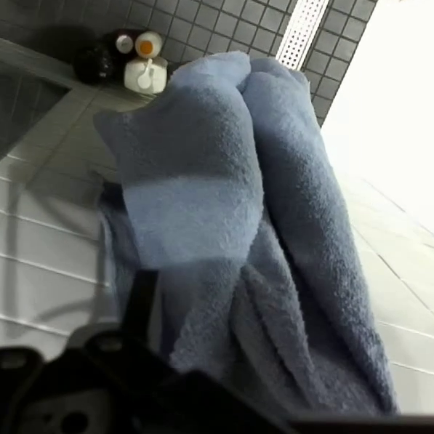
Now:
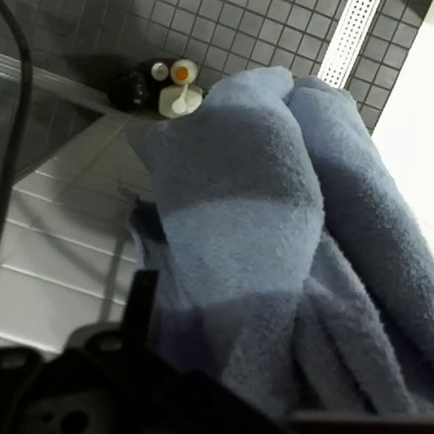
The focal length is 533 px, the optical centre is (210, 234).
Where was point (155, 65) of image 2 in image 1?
[120, 38]
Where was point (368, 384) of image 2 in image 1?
[282, 350]
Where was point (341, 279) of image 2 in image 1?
[272, 265]
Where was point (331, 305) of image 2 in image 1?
[261, 288]
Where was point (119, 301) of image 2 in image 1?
[89, 279]
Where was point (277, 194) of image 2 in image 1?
[224, 191]
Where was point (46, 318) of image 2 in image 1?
[24, 297]
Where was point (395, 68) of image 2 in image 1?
[354, 41]
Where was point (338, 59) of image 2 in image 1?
[299, 32]
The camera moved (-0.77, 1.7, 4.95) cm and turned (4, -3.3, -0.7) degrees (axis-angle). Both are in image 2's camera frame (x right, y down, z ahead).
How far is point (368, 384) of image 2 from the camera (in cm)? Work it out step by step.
In image 1: (282, 350)
Lens distortion: small
Corrected for the turn = (282, 350) rotated by (-4, 3.3, 0.7) degrees = (313, 392)
Parallax in x = 313 − 368 = -55 px
Pixels from centre = 313 − 210 = 103 px
Depth = (focal length × move right − pixels from centre × move ahead) ÷ parallax = (533 × (-0.77) − 103 × 4.95) ÷ (-55) = (-410.41 − 509.85) ÷ (-55) = -920.26 ÷ (-55) = 16.7 cm
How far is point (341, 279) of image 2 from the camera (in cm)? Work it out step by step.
In image 1: (272, 265)
Lens distortion: small
Corrected for the turn = (272, 265) rotated by (-4, 3.3, 0.7) degrees = (303, 304)
Parallax in x = 303 − 341 = -38 px
Pixels from centre = 303 − 210 = 93 px
Depth = (focal length × move right − pixels from centre × move ahead) ÷ parallax = (533 × (-0.77) − 93 × 4.95) ÷ (-38) = (-410.41 − 460.35) ÷ (-38) = -870.76 ÷ (-38) = 22.9 cm
